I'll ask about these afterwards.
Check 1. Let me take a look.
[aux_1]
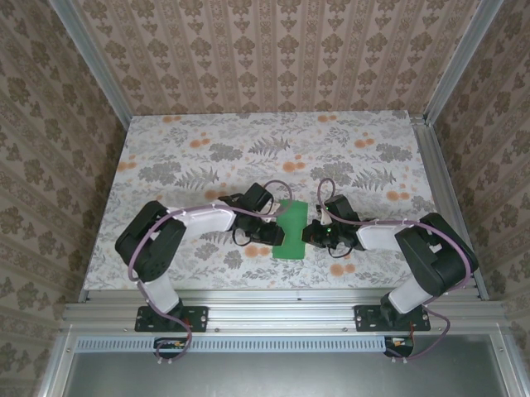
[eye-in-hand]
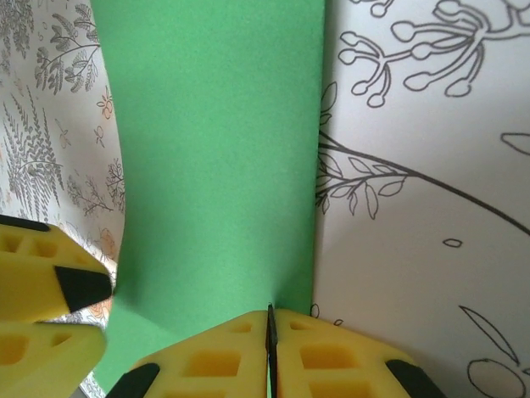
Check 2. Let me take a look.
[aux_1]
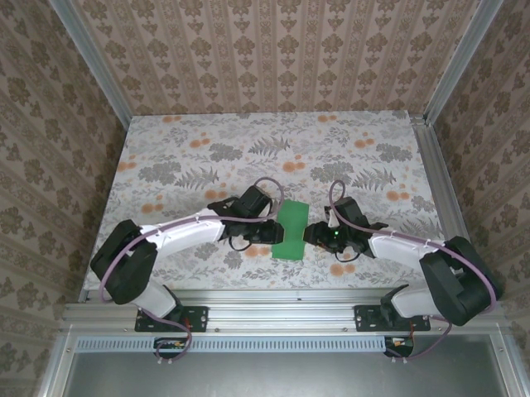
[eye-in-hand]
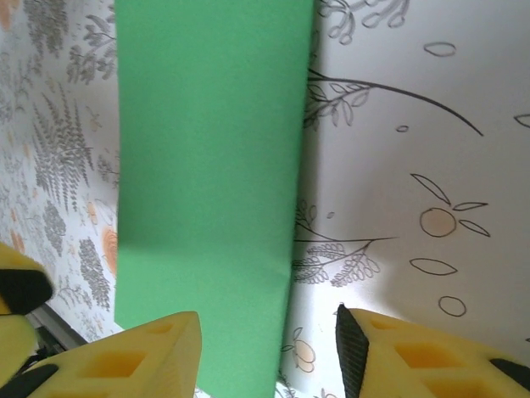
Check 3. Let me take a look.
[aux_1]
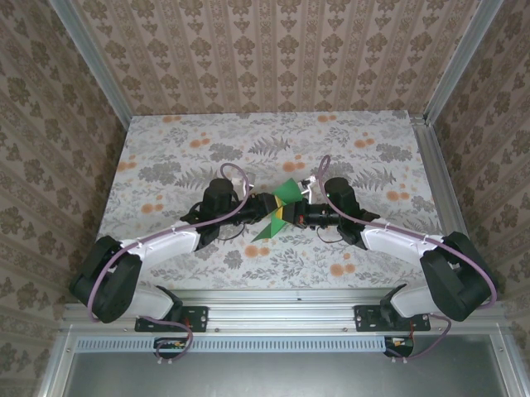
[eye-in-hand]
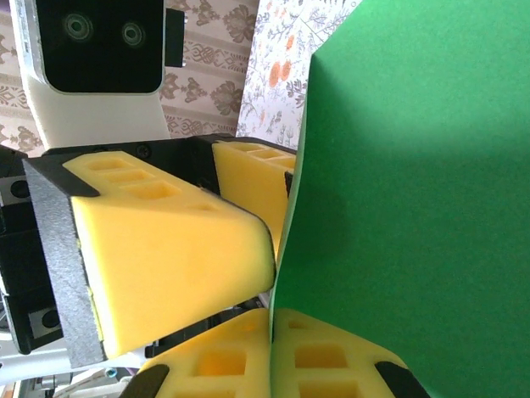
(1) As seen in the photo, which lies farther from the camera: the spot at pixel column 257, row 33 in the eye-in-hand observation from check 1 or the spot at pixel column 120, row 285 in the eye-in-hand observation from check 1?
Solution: The spot at pixel column 120, row 285 in the eye-in-hand observation from check 1.
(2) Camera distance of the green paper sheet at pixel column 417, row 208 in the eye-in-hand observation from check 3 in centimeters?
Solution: About 10.7 cm.
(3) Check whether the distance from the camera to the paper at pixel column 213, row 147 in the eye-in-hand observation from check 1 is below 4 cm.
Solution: No.
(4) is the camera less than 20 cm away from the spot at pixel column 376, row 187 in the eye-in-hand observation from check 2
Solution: Yes.
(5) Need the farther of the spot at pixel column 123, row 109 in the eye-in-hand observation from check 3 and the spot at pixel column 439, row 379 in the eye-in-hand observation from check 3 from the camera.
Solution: The spot at pixel column 123, row 109 in the eye-in-hand observation from check 3.
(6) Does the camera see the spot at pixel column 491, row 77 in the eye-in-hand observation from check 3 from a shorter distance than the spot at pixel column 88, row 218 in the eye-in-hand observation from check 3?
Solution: No.
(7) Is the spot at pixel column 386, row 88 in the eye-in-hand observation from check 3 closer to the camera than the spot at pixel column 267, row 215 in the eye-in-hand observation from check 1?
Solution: No.
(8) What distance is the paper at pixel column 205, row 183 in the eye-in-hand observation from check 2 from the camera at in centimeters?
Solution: About 13.2 cm.
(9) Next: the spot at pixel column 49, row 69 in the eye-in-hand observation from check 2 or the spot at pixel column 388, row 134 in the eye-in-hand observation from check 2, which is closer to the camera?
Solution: The spot at pixel column 388, row 134 in the eye-in-hand observation from check 2.
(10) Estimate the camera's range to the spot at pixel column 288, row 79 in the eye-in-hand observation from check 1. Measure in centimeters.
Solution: About 7.4 cm.
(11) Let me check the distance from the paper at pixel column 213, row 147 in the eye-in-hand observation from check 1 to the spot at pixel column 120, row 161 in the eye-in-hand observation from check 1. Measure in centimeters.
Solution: About 6.6 cm.
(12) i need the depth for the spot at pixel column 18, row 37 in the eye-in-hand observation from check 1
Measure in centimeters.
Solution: About 20.0 cm.
